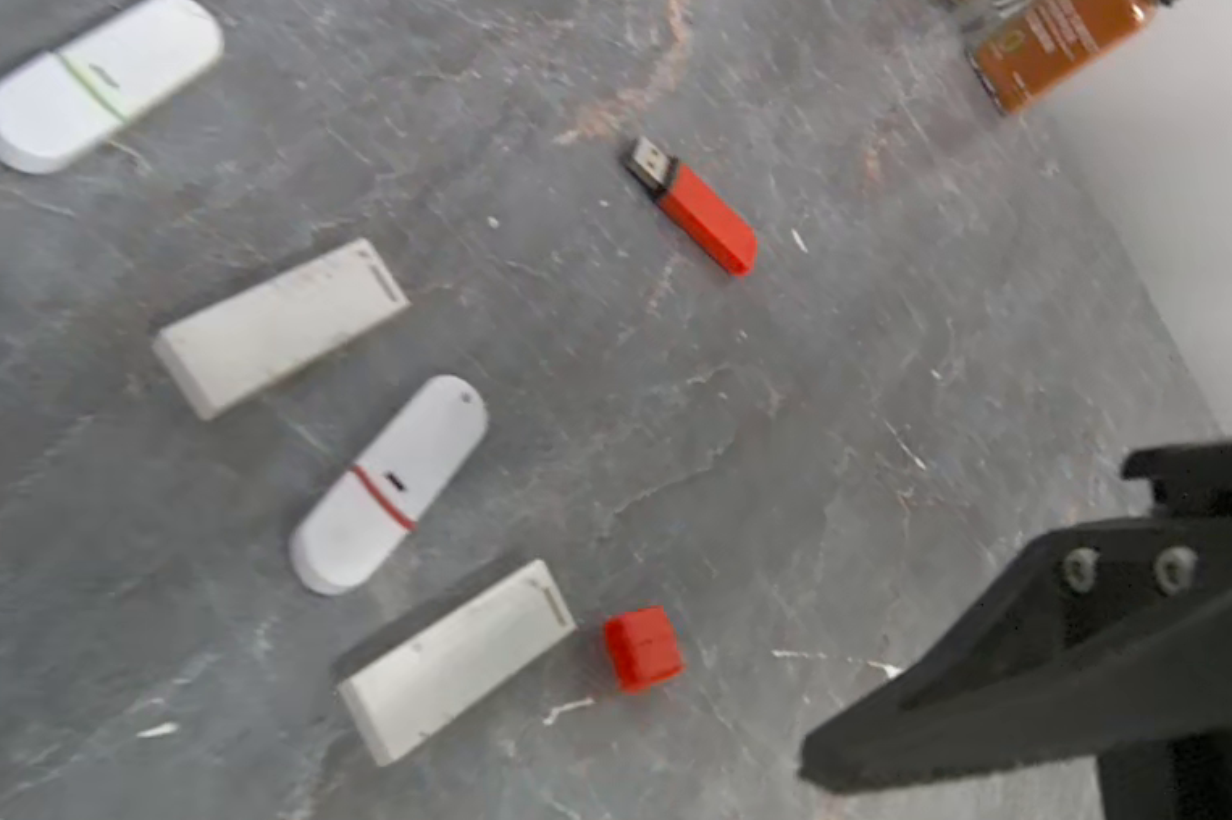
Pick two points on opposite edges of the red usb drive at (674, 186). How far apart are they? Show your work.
Actual size ≈ 5.5 cm
Edges: (630, 144), (753, 263)
Size in pixels = √((753 − 630)² + (263 − 144)²) = 171 px
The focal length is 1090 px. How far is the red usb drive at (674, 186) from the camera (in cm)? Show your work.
Depth = focal length × actual size ÷ size in pixels = 1090 × 5.5 ÷ 171 = 35.1 cm
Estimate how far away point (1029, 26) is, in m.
0.573
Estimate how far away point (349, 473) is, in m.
0.228
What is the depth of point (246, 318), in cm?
22.5
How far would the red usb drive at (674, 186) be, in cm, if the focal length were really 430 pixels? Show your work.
Depth = focal length × actual size ÷ size in pixels = 430 × 5.5 ÷ 171 = 13.8 cm
